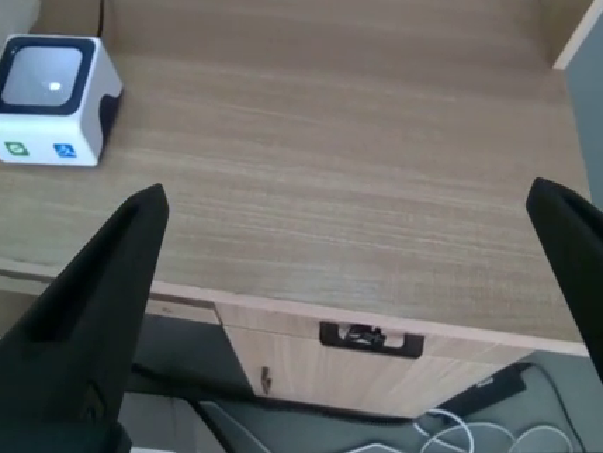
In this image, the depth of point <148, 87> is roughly 50.9 centimeters.
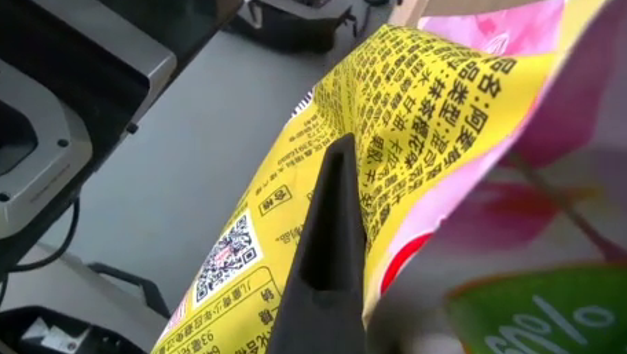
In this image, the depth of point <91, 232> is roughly 119.5 centimeters.
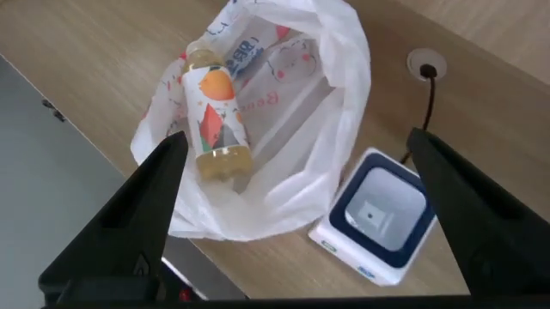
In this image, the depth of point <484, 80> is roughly 39.9 centimeters.
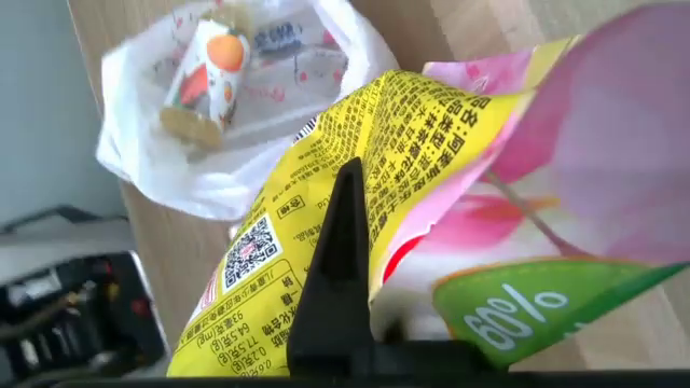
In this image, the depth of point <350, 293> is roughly 7.4 centimeters.
